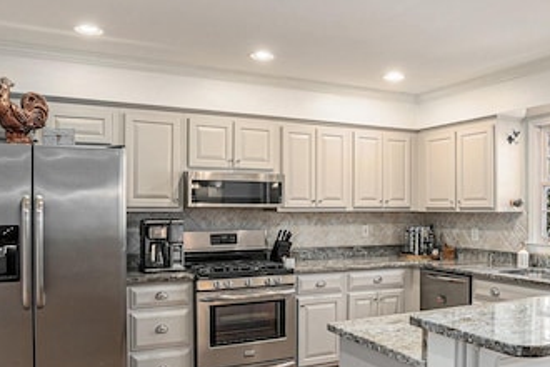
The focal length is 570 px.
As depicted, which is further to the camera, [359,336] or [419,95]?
[419,95]

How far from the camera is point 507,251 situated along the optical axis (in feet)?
15.5

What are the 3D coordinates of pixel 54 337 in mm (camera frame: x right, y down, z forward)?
(-1331, 951, 3673)

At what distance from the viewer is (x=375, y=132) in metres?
5.31

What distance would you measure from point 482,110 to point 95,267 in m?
3.22

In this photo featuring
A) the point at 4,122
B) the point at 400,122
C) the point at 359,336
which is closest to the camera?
the point at 359,336

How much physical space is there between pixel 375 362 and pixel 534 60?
3.00 m

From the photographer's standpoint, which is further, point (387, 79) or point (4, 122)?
point (387, 79)

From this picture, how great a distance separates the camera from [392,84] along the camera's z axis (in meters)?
5.01

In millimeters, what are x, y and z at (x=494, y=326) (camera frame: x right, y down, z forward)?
(655, 426, 1613)

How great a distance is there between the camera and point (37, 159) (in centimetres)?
366

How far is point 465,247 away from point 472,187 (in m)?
0.74

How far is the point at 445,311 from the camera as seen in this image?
189cm

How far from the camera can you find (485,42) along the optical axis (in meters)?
3.68

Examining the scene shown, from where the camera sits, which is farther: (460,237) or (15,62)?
(460,237)

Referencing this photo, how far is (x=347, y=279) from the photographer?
4734 mm

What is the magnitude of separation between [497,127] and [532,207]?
2.47 ft

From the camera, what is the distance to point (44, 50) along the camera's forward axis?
4.21 meters

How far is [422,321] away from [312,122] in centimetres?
346

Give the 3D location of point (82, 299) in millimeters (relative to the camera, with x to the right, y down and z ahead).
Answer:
(-1184, 731, 3738)

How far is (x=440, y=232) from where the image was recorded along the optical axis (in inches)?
220

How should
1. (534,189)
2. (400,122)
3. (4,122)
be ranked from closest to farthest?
(4,122) < (534,189) < (400,122)

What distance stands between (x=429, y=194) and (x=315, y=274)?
4.73ft
